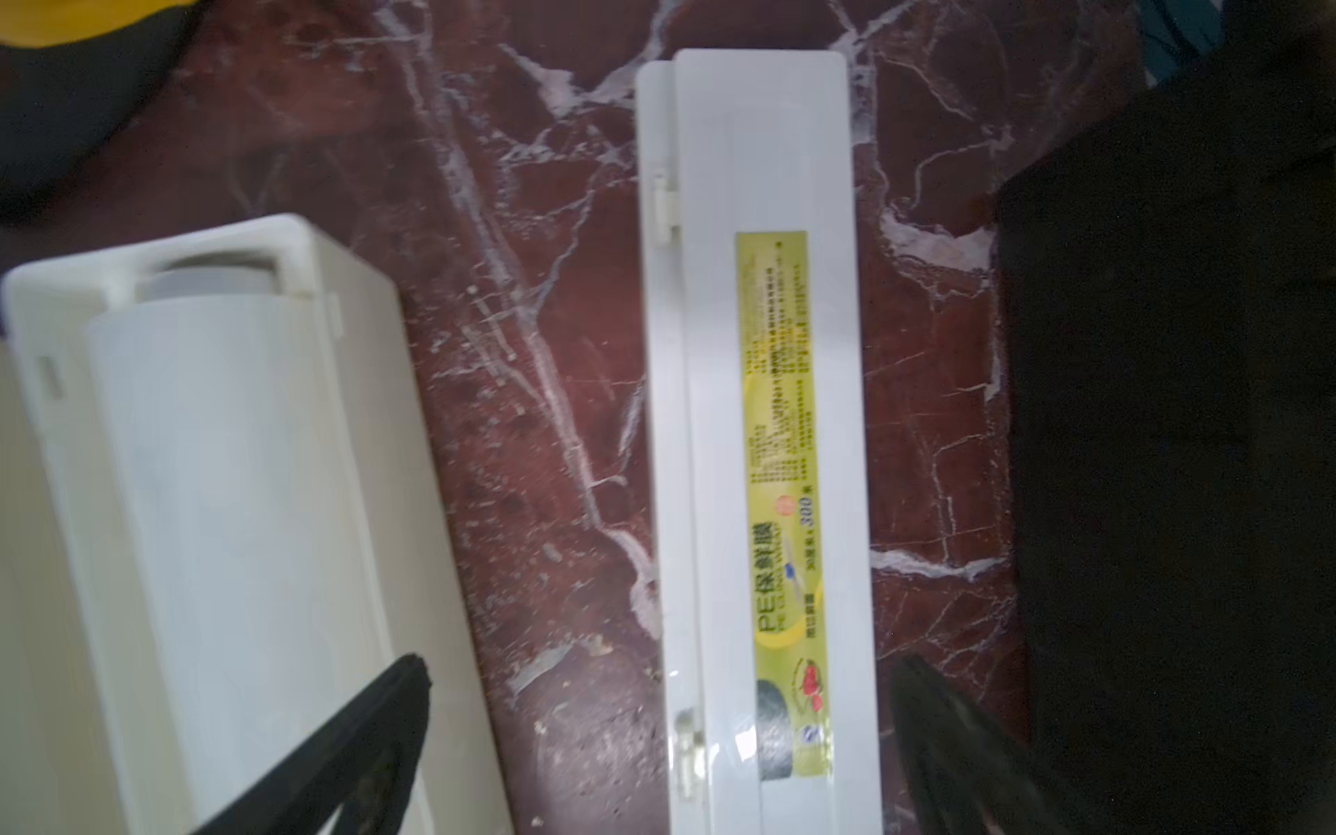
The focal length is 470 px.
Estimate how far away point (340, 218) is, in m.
0.211
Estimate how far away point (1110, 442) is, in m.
0.183
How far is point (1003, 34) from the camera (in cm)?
24.0
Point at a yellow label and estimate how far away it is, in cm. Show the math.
Position in the image: (786, 589)
Edges: (748, 506), (819, 503)
Apparent span = sqrt((819 - 748)**2 + (506 - 503)**2) = 71 px
Physical span ~ 3.0 cm
Depth = focal length * physical span / apparent span = 470 * 3.0 / 71 = 19.9 cm
